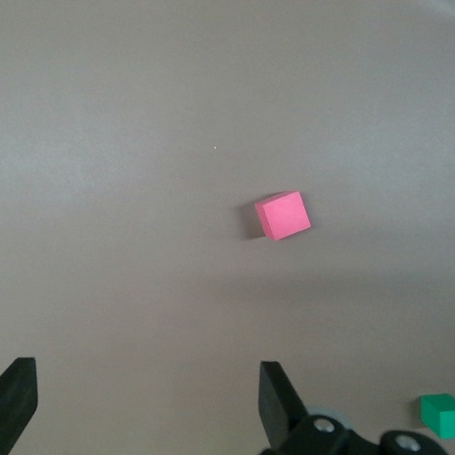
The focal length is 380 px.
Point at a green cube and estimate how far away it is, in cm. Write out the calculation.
Position in the image: (446, 416)
Edges: (445, 394), (445, 437)
Size in pixels = 437 − 394 = 43 px
Actual size ≈ 7.0 cm
Depth = focal length × actual size / size in pixels = 380 × 7.0 / 43 = 61.9 cm
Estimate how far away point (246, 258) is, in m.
0.650
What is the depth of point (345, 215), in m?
0.638
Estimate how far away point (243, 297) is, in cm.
65.9
